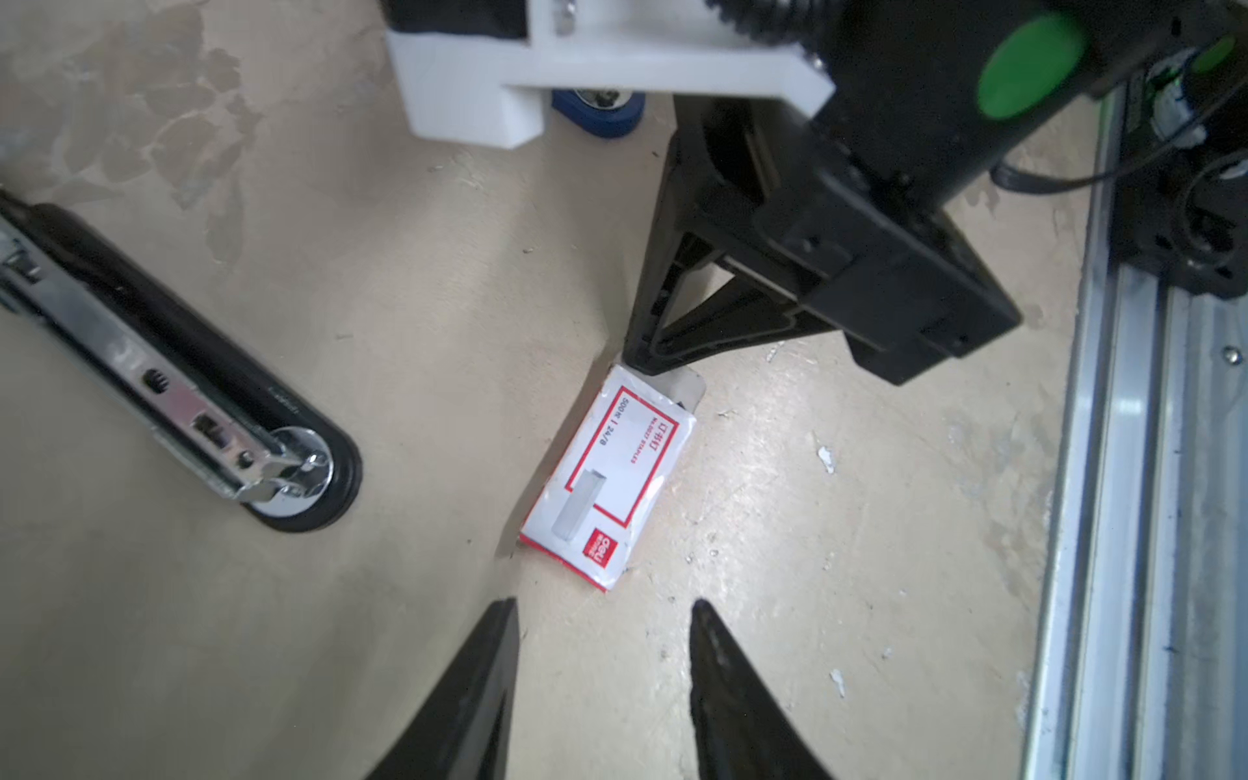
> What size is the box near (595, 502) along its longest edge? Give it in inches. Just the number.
2.7
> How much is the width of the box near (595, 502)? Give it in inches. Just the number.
1.5
